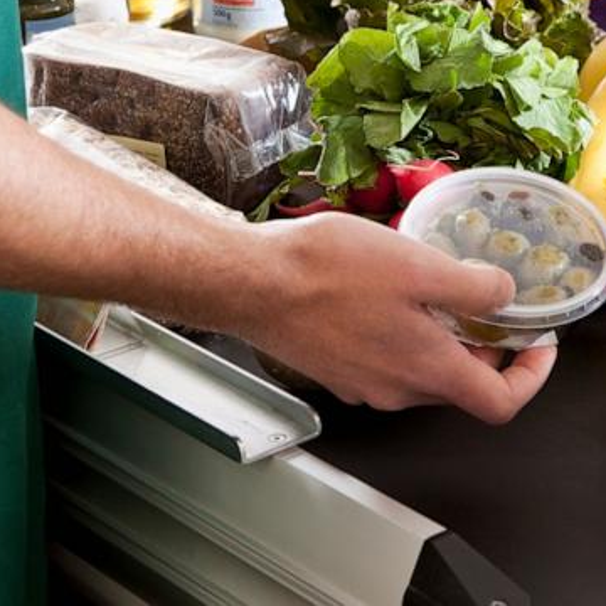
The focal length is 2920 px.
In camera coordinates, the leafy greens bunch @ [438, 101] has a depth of 5.6 ft.
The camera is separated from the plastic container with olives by 5.3 ft.
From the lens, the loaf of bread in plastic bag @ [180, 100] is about 5.8 ft away.
